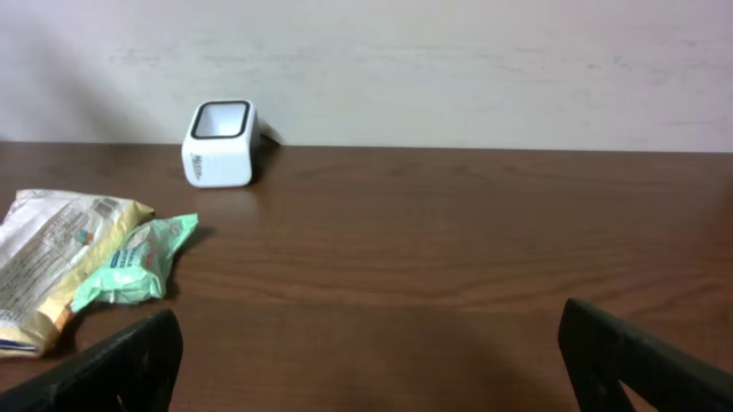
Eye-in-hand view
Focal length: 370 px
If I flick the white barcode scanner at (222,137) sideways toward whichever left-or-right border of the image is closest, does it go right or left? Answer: left
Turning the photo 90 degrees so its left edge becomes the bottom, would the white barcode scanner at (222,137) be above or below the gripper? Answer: below
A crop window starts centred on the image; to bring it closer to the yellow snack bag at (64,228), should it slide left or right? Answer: left
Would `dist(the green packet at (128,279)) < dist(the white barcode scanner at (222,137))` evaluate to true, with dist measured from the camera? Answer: yes
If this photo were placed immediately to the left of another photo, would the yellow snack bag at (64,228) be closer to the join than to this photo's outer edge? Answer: no
